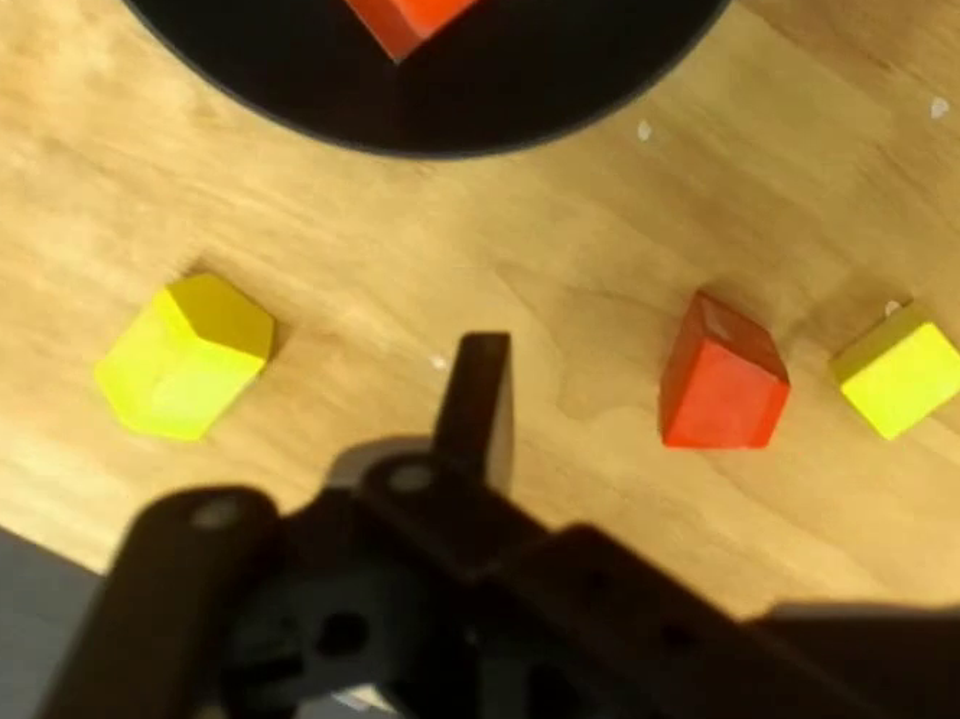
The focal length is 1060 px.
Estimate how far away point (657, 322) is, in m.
0.359
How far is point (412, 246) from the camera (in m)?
0.347
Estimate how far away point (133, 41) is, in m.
0.320
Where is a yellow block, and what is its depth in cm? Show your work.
Position in the image: (186, 360)
Edges: (127, 425), (242, 295)
Apparent size = sqrt((242 - 127)^2 + (425 - 295)^2) = 174 px
Actual size: about 5.2 cm
Depth = focal length * actual size / apparent size = 1060 * 5.2 / 174 = 31.7 cm
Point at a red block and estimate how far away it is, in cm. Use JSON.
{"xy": [725, 384], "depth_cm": 32.3}
